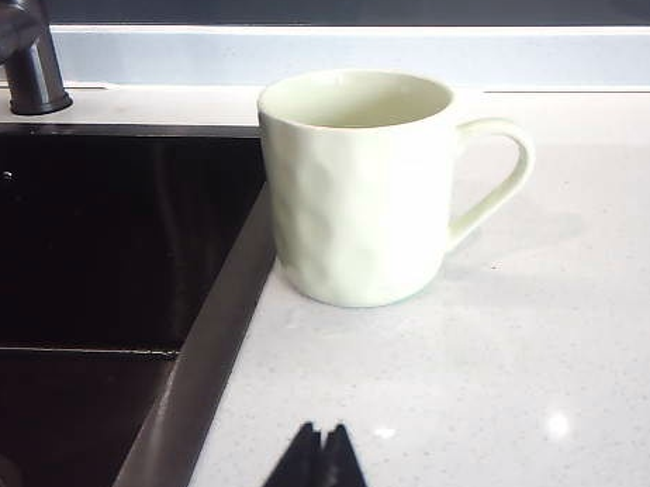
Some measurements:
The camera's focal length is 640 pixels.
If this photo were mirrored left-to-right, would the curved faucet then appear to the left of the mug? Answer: No.
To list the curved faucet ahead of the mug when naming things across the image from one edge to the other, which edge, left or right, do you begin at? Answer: Left.
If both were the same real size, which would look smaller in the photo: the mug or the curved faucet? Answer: The curved faucet.
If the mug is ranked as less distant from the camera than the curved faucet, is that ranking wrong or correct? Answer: Correct.
